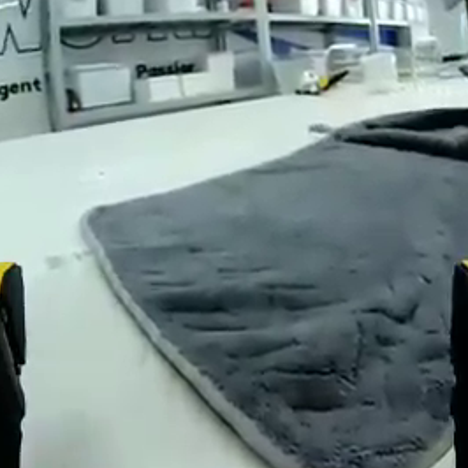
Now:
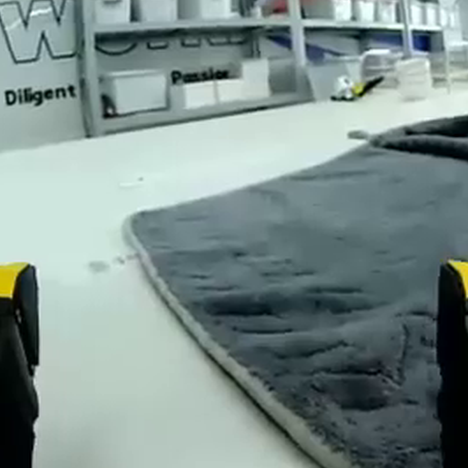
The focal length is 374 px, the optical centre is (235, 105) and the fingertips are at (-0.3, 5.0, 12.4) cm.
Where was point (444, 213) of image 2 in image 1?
[405, 208]
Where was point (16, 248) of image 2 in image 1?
out of view
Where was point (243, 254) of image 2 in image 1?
[199, 249]
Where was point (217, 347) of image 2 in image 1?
[168, 345]
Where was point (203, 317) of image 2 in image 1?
[155, 314]
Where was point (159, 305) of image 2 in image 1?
[113, 301]
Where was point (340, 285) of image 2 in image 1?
[296, 282]
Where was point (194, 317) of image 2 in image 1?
[147, 314]
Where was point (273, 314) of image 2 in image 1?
[227, 311]
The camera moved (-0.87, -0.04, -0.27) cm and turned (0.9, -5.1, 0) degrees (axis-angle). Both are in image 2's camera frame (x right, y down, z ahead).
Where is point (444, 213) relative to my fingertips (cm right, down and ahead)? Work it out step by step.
Same point in image 1: (405, 208)
Lens distortion: too large to triangulate
Estimated depth ≈ 24.7 cm
Right of the camera ≈ 16.1 cm
Down from the camera ≈ 8.4 cm
From the fingertips = (right, down, depth) - fingertips = (16.1, 8.4, 24.7) - (-0.3, 5.0, 12.4) = (16.4, 3.4, 12.3) cm
Between the fingers? no
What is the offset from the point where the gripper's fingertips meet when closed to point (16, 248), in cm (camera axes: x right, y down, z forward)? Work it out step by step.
Same point in image 1: out of view, so can't triangulate
Estimated depth ≈ 26.4 cm
Right of the camera ≈ -18.8 cm
Down from the camera ≈ 12.4 cm
From the fingertips = (right, down, depth) - fingertips = (-18.8, 12.4, 26.4) - (-0.3, 5.0, 12.4) = (-18.5, 7.4, 14.0) cm
Between the fingers? no
